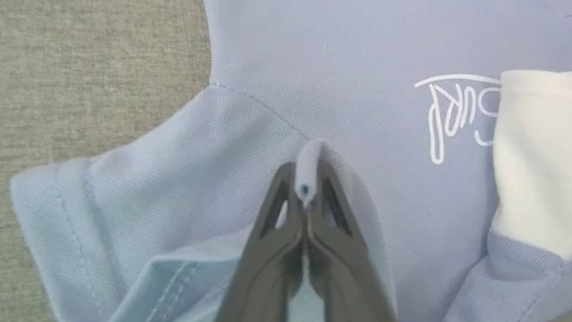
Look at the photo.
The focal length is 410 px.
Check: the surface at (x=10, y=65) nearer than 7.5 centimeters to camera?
No.
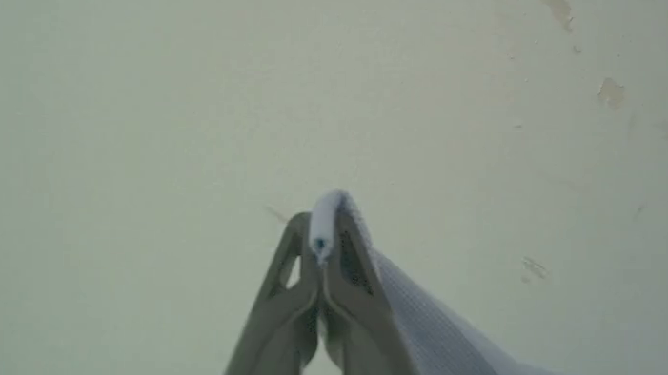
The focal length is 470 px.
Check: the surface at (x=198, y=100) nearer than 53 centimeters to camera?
Yes.
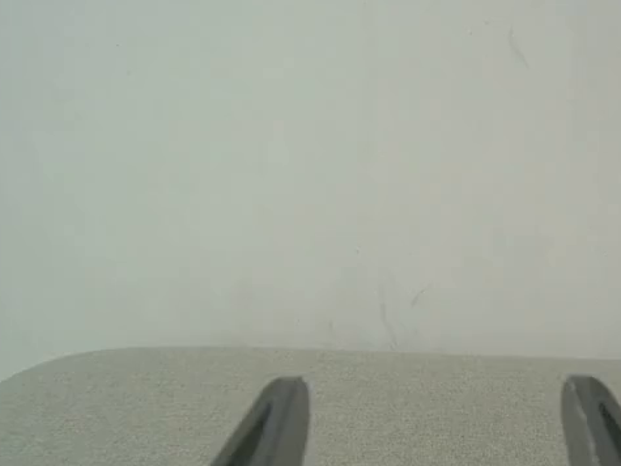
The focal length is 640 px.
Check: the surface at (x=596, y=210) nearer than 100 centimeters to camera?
Yes.
